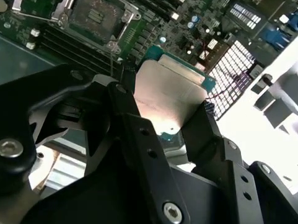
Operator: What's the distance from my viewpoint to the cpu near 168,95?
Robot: 14.5 centimeters from the camera.
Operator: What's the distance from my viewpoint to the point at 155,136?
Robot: 8.7 centimeters from the camera.
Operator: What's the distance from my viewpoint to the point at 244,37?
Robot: 28.4 centimeters from the camera.
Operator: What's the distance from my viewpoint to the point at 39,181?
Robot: 48.7 centimeters from the camera.
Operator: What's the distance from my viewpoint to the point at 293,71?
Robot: 38.3 centimeters from the camera.
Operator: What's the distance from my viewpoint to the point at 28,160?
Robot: 6.3 centimeters from the camera.
